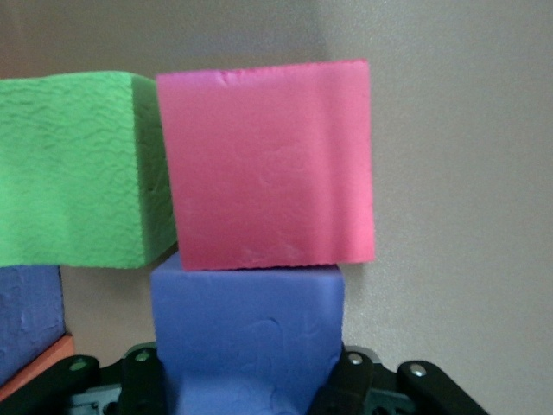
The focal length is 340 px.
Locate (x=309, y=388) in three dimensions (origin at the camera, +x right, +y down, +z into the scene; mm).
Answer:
(10, 56, 105)

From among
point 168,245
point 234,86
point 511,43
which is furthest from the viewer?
point 511,43

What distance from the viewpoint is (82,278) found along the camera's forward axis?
0.168 meters

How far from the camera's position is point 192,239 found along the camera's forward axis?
9.9 centimetres

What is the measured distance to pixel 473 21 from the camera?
5.50 inches

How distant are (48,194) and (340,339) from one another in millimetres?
99

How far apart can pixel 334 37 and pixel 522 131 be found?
9.3 cm

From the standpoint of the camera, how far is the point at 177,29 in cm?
14.5

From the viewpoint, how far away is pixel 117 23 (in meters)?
0.145

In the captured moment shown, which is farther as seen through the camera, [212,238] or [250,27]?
[250,27]

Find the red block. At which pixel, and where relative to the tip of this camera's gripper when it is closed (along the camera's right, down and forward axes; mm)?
(269, 165), offset (7, -75, -69)

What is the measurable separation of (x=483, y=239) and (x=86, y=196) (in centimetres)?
16.5

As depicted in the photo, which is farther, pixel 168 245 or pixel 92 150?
pixel 168 245

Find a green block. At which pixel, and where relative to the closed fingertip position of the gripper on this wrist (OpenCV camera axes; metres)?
(73, 169), offset (-0.050, -0.075, -0.066)

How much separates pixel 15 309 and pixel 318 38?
0.175 m

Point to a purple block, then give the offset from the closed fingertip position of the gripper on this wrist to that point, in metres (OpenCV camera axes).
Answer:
[246, 332], offset (0.001, -0.026, -0.064)

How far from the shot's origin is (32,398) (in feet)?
0.299

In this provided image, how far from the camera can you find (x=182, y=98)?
0.304ft

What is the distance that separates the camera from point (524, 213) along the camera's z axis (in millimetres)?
154

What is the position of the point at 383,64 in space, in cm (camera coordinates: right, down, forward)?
(4.5, -6.4, 14.4)
